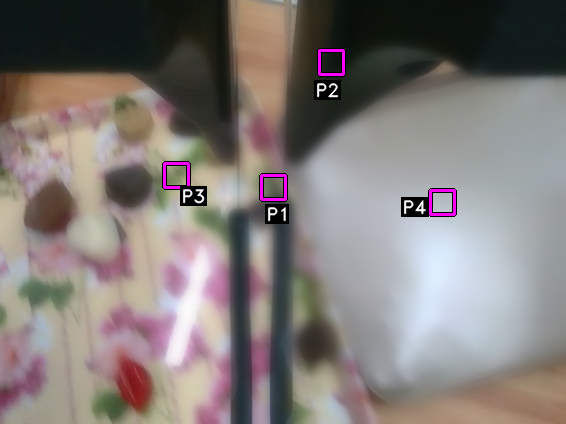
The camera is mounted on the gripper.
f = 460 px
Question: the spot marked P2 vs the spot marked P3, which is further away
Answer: The spot marked P3.

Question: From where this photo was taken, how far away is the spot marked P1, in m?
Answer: 0.318m.

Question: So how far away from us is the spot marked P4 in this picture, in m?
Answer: 0.323m.

